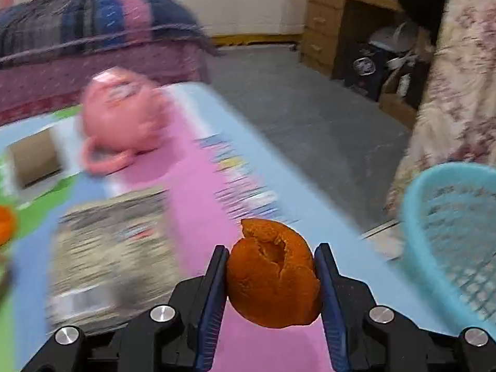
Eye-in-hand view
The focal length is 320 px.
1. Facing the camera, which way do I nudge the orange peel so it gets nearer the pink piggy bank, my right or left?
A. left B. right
B
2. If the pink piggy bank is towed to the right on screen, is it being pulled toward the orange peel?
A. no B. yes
B
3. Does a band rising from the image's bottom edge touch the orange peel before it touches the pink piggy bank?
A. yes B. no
A
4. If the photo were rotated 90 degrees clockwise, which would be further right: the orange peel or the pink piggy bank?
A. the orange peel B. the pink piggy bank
B
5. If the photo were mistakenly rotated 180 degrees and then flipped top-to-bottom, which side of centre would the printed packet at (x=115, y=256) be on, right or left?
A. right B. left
A
